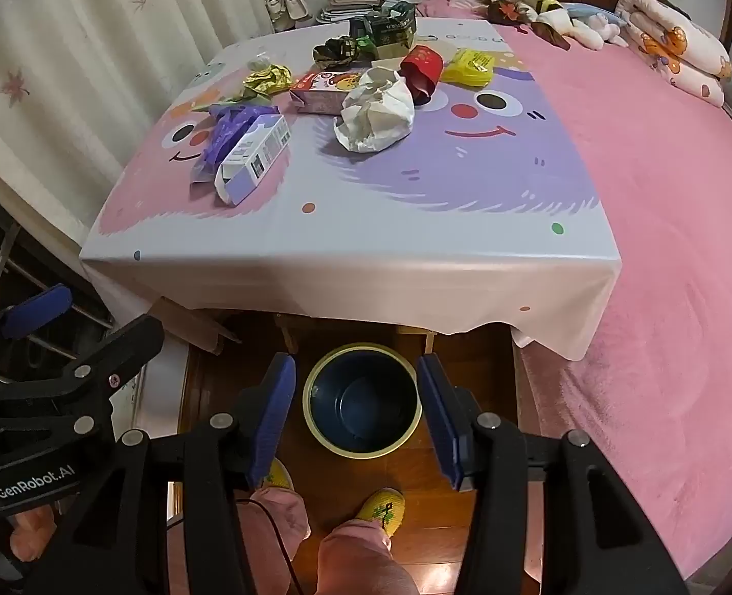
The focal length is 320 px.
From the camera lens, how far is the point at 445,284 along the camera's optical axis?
0.254 metres

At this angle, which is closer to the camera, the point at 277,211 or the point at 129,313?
the point at 277,211

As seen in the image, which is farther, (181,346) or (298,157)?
(181,346)

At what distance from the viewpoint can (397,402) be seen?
2.426 ft

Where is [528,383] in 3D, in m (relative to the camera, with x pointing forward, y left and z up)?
(0.426, -0.253, -0.138)

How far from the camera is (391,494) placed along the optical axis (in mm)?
651

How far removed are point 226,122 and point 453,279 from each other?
29.3 centimetres

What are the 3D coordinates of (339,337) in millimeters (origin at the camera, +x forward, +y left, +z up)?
(862, 74, -112)

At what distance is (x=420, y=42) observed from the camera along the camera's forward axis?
39.7 centimetres

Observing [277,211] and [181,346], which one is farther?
[181,346]

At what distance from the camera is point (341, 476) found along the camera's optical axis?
2.330 feet

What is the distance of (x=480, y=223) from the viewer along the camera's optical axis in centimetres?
23.6

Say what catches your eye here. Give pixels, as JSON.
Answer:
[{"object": "wooden floor", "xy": [467, 532]}, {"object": "pink plush blanket", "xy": [672, 241]}]

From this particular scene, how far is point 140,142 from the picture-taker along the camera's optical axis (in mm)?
460

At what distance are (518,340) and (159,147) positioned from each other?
58.9 cm

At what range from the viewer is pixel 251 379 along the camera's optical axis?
2.726 ft

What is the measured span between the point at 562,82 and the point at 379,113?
2.307 feet

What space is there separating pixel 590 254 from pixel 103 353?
0.336 meters
